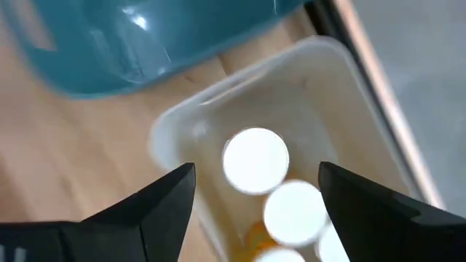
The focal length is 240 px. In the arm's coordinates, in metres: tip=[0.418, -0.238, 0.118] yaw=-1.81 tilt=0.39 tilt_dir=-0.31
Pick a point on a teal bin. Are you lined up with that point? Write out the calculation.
Teal bin: pixel (145, 36)
Spot straight below the gripper: (251, 161)
Offset right in the image: about -0.091 m
Offset up in the image: about 0.107 m
Image right, in the arm's axes = (cos(yaw), sin(yaw)) = (cos(-1.81), sin(-1.81)) = (-0.237, -0.972)
Image up, in the arm's axes = (-sin(yaw), cos(yaw)) = (0.972, -0.237)
Move = offset right * image right + offset up * image up = -0.091 * (-0.237, -0.972) + 0.107 * (0.972, -0.237) = (0.126, 0.063) m
Target = tip + move = (0.418, -0.238) + (0.126, 0.063) = (0.544, -0.175) m
Length of the move = sqrt(0.126^2 + 0.063^2) = 0.141 m
Lined up (within 0.02 m)? 0.141 >= 0.02, so no
